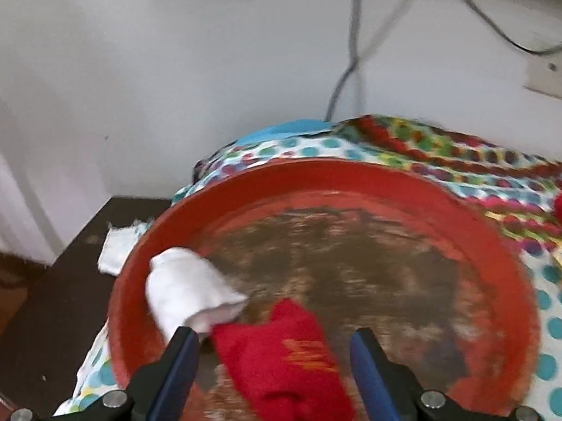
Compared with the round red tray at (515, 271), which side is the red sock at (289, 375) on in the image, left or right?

Left

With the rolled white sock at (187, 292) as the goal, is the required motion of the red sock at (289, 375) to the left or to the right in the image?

Left

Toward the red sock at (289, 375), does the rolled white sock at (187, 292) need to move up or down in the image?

Down

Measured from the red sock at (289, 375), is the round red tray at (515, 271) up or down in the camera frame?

Up

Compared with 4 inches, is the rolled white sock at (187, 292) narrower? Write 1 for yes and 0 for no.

1

